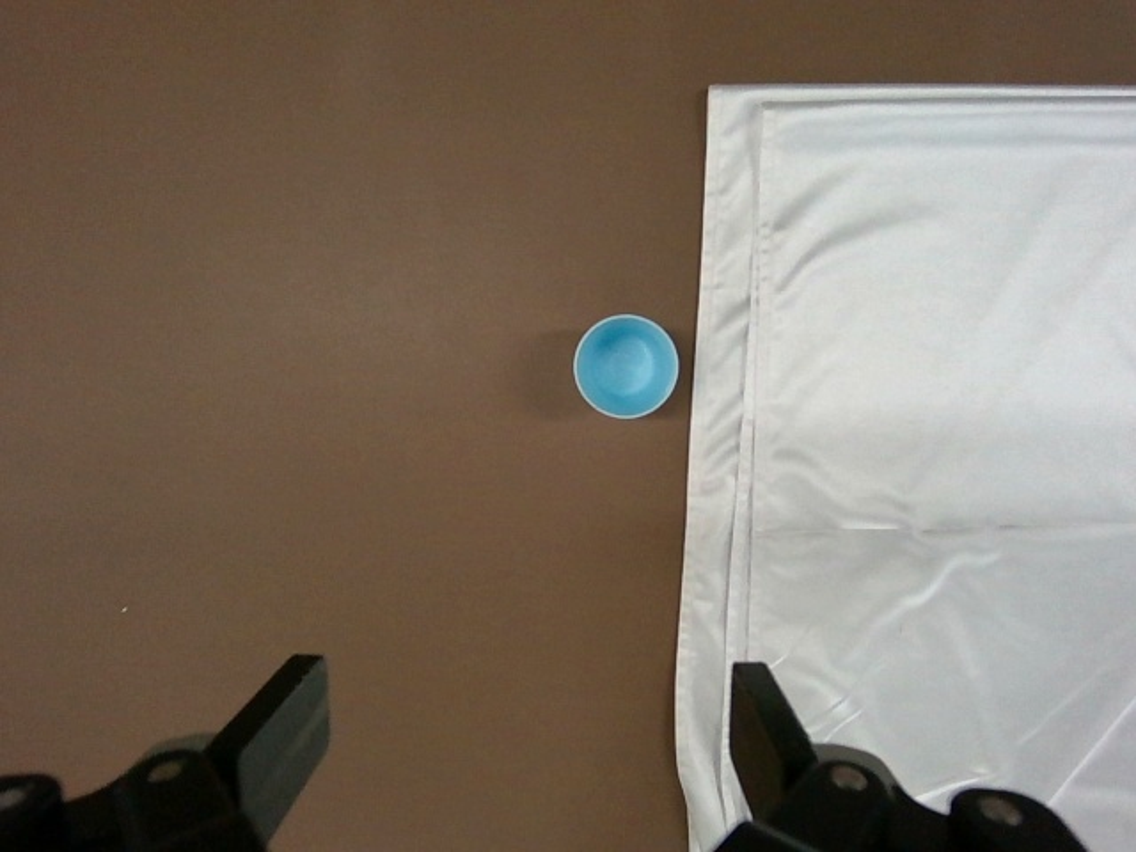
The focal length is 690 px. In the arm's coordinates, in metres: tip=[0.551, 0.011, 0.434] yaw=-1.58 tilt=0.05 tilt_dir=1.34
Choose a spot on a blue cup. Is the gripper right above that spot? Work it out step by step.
Blue cup: at (625, 364)
Where the gripper would land: (588, 466)
Gap right in the picture ~ 0.033 m
Gap up in the picture ~ 0.087 m
Picture right, in the arm's axes = (cos(yaw), sin(yaw)) = (cos(-1.58), sin(-1.58)) = (-0.009, -1.000)
Picture up, in the arm's axes = (-sin(yaw), cos(yaw)) = (1.000, -0.009)
Move = gap right * picture right + gap up * picture up = 0.033 * (-0.009, -1.000) + 0.087 * (1.000, -0.009) = (0.087, -0.034) m
Target = tip + move = (0.551, 0.011) + (0.087, -0.034) = (0.638, -0.023) m
Length of the move = sqrt(0.087**2 + (-0.034)**2) = 0.093 m
Lined up (within 0.02 m)? 0.093 >= 0.02, so no
